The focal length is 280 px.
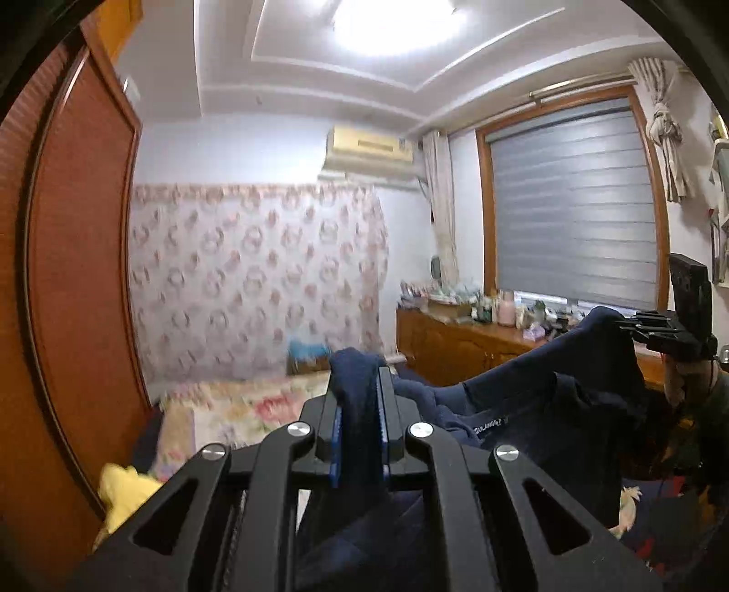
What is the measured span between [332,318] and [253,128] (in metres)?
1.797

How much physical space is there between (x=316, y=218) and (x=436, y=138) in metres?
1.364

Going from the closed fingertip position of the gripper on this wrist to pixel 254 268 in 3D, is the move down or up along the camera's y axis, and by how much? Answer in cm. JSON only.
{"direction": "up", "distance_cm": 30.6}

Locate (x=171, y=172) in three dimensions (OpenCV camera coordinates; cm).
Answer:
(-148.8, -102.5, 165.4)

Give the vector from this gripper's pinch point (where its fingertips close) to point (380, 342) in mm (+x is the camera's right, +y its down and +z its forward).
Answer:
(175, 326, 2442)

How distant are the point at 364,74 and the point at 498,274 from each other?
6.228 feet

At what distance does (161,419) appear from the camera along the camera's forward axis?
0.986 meters

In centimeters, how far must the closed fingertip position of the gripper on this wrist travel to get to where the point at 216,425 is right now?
123.3

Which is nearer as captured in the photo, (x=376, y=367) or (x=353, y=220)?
(x=376, y=367)

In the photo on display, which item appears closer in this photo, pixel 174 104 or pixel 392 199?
pixel 174 104

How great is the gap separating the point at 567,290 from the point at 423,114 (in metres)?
1.911

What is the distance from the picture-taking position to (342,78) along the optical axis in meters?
1.559

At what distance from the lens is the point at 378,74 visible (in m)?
1.522

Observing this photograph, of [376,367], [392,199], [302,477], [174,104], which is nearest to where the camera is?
[302,477]

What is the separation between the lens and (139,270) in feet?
5.356

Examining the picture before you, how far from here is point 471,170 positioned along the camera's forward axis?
2.140 meters

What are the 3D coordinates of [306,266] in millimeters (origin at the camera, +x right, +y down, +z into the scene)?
(-449, -299, 2251)

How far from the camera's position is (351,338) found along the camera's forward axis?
2.466m

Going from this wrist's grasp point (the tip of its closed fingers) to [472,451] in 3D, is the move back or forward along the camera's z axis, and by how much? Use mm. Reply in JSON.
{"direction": "back", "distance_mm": 61}

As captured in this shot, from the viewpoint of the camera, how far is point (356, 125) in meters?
2.258

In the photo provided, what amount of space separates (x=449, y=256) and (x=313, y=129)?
1.671 m

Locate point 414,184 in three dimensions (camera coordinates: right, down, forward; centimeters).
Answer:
(53.6, -119.3, 259.9)

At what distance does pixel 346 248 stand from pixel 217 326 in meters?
1.244

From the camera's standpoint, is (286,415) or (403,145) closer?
(286,415)

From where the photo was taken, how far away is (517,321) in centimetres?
175.2

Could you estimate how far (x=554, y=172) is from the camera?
1486 millimetres

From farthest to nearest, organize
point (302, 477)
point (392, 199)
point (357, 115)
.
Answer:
point (392, 199) → point (357, 115) → point (302, 477)
